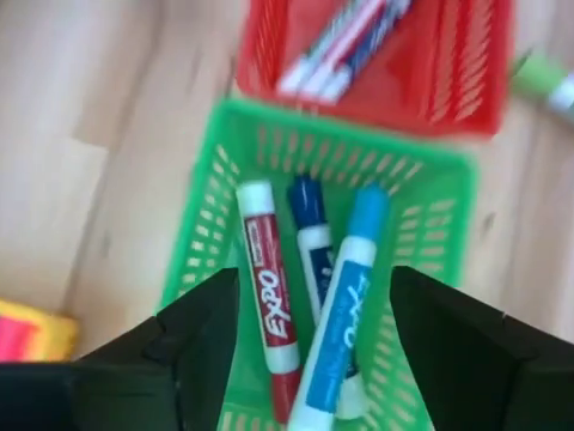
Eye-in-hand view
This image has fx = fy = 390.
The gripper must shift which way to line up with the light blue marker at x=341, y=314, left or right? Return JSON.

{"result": "right"}

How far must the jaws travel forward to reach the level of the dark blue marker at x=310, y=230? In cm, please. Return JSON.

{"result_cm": 8.6}

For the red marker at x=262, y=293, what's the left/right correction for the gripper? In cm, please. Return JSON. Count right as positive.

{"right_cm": -2.1}

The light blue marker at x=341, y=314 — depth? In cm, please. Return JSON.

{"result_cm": 18.0}

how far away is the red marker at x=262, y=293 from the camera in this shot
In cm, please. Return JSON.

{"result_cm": 19.1}

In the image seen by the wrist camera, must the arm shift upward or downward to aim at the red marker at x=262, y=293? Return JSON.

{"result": "down"}

